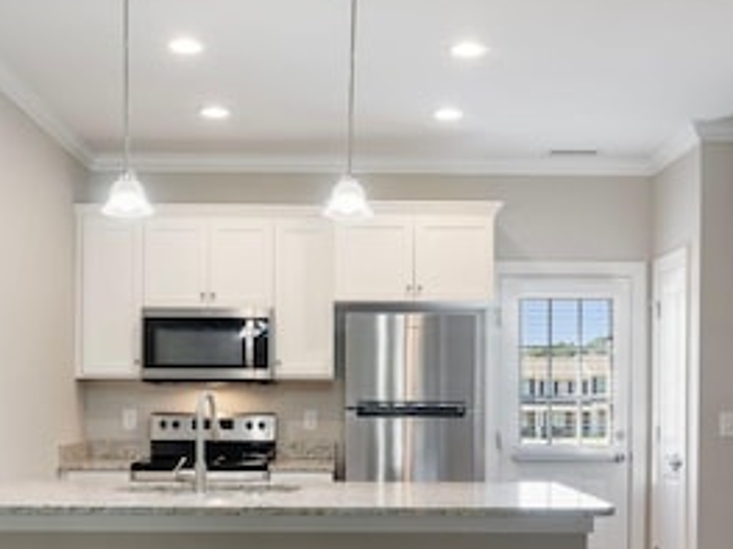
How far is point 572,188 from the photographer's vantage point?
5.63 meters

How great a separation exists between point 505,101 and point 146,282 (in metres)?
2.22

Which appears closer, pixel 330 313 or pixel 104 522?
pixel 104 522

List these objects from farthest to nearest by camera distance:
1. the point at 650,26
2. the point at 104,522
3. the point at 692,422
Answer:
the point at 692,422 > the point at 650,26 > the point at 104,522

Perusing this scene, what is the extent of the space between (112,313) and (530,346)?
2521 millimetres

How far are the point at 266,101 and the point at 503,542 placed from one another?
251 cm

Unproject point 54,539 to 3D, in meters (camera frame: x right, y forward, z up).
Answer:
(-1.11, 3.03, -0.94)

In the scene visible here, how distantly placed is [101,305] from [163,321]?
37 centimetres

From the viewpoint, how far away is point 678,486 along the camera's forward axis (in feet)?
16.2

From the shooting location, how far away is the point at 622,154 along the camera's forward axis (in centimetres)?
548

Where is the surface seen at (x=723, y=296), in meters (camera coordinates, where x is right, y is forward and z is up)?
(1.92, 4.84, -0.14)

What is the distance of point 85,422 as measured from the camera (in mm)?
5202

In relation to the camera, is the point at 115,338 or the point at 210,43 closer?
the point at 210,43

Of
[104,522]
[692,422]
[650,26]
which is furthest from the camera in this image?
[692,422]

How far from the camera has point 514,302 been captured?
552cm

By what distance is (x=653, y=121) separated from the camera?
484cm

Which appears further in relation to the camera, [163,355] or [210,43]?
[163,355]

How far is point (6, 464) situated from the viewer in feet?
12.9

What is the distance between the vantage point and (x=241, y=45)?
3827mm

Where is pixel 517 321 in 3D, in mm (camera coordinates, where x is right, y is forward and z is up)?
(925, 5501, -309)

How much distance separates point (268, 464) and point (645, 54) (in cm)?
291

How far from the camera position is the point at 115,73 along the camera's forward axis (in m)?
4.15

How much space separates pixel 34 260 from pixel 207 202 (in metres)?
1.33
